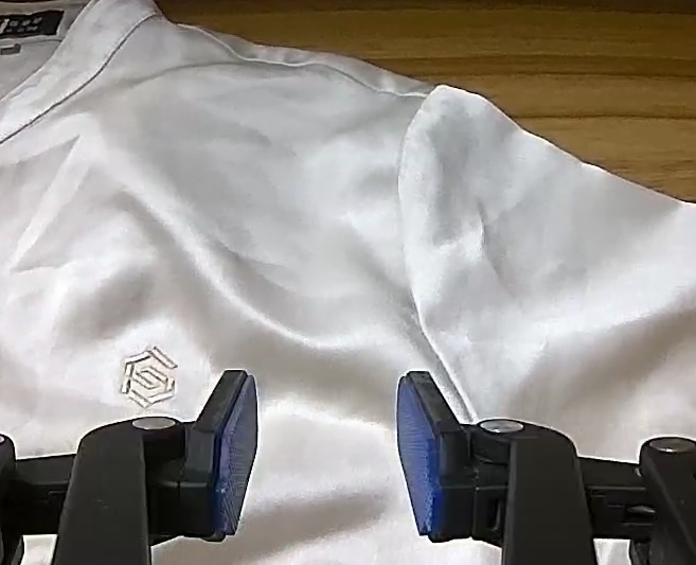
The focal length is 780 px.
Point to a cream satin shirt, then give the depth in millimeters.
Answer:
[135,211], 283 millimeters

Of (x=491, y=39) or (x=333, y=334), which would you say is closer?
(x=333, y=334)

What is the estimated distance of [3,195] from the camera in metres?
0.30

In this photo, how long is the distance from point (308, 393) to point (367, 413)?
0.067ft

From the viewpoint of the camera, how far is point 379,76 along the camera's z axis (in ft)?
1.07

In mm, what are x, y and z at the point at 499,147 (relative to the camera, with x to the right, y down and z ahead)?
(60, -52, 305)

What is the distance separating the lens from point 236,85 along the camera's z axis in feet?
1.03

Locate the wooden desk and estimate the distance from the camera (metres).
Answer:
[665,82], 0.332 metres

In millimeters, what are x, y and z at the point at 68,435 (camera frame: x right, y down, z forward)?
(-93, 53, 250)

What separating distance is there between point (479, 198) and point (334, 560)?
0.14 metres

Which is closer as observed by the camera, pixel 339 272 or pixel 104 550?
pixel 104 550

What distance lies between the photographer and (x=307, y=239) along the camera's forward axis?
0.28 metres

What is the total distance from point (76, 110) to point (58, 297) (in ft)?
0.27

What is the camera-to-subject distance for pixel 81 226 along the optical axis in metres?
0.28

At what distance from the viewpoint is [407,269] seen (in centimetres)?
27.7

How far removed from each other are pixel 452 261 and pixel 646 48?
0.16 m

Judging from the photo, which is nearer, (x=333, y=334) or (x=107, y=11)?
(x=333, y=334)

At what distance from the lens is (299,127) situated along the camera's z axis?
309mm

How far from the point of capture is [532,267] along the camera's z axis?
276mm
